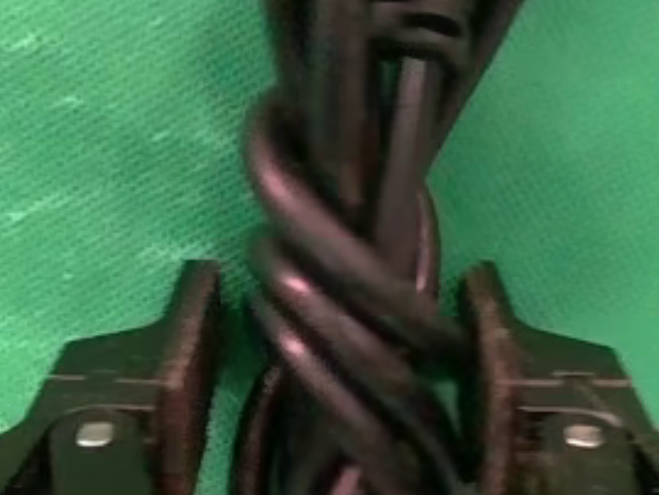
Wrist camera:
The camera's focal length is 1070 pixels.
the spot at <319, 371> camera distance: 14cm.
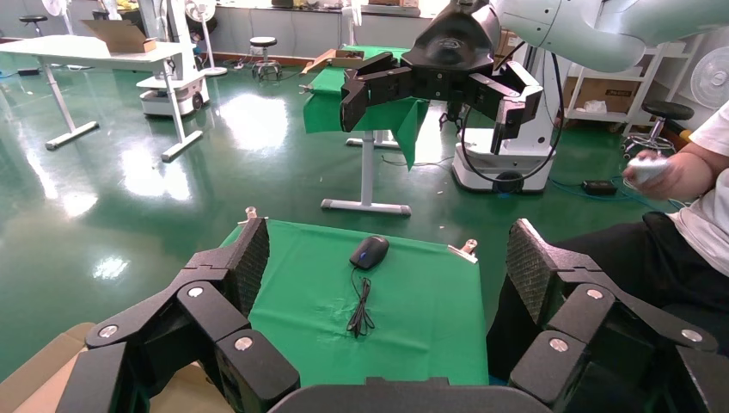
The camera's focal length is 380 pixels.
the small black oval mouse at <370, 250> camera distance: 82cm.
